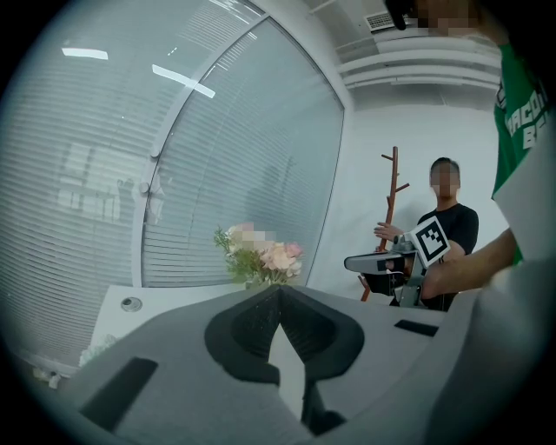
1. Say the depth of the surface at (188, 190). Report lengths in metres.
~0.390 m
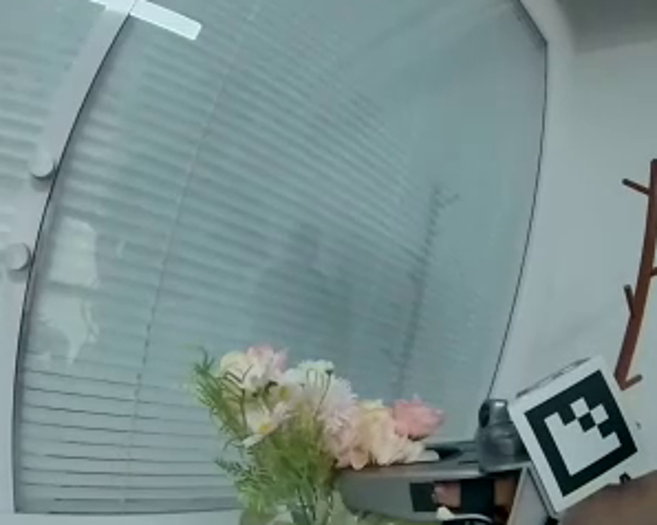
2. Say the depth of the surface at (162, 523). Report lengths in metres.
~0.339 m
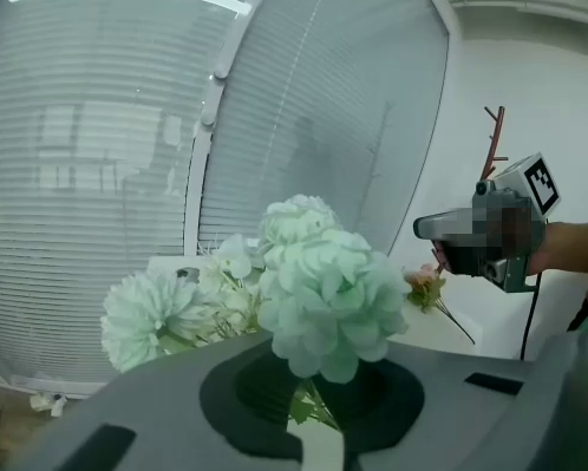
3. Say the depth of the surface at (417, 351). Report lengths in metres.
~0.058 m
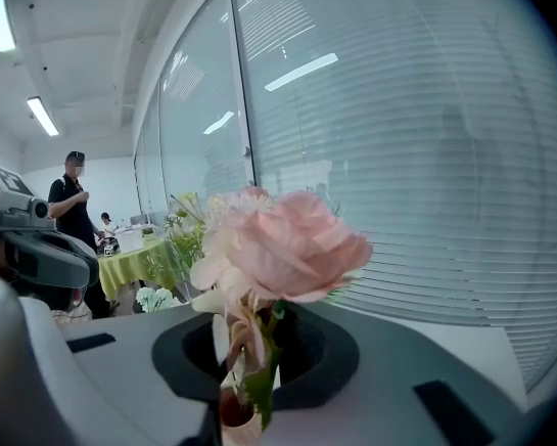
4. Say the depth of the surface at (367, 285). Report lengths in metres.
~0.338 m
